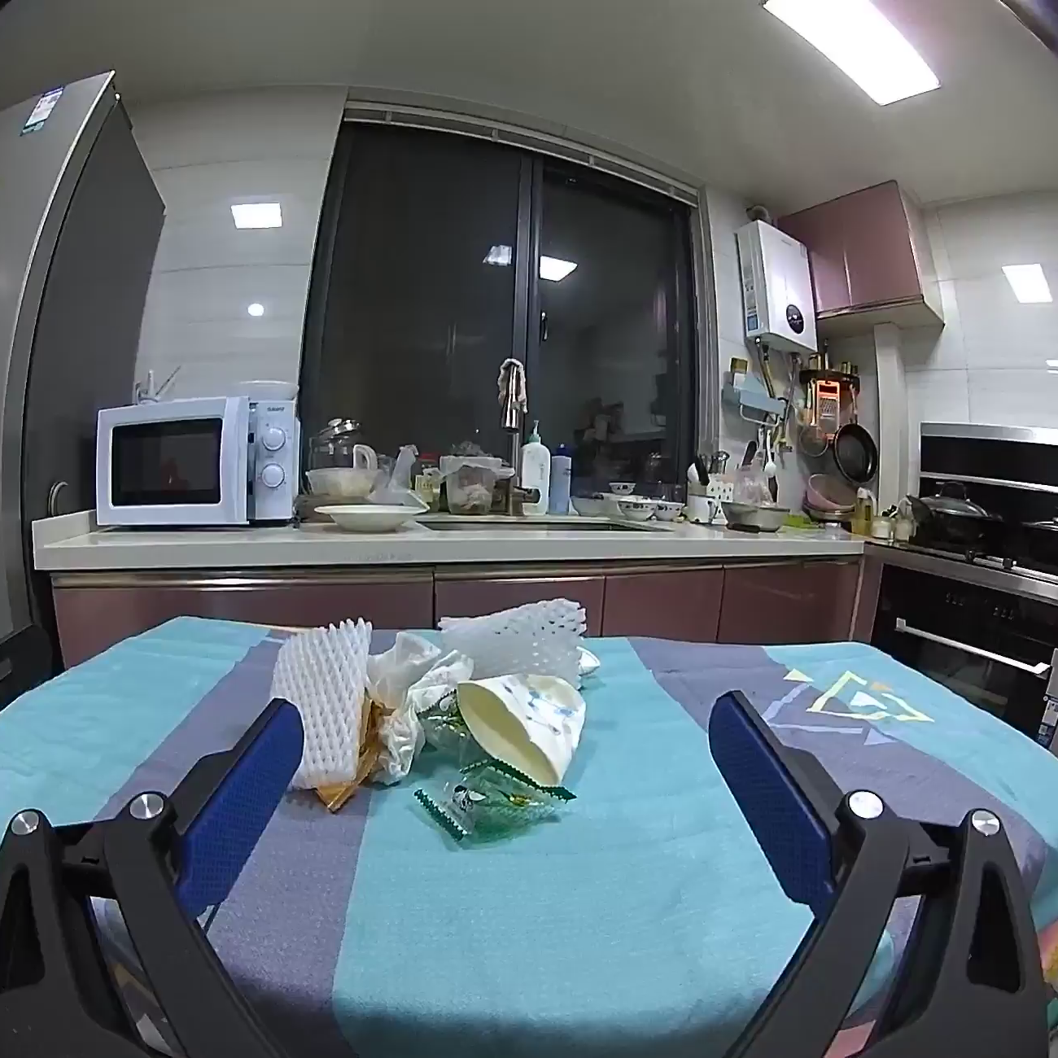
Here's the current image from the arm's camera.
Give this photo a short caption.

Gripper facing litter on a kitchen table

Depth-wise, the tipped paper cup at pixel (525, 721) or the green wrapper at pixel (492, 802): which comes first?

the green wrapper

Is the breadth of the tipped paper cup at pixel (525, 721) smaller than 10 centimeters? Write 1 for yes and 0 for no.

1

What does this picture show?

It shows a gripper facing a small pile of packaging waste and a paper cup on a cloth-covered table in a kitchen.

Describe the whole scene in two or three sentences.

A gripper with two blue-padded jaws reaches over a table covered with a teal and purple striped cloth, where a paper cup, white foam netting, crumpled white material and clear and green wrappers are piled together. Behind it is a kitchen counter with a white microwave, dishes and bottles around a sink, below a large dark window. A white wall-mounted unit, hanging pans and a stove are on the right, and a tall grey appliance stands on the left.

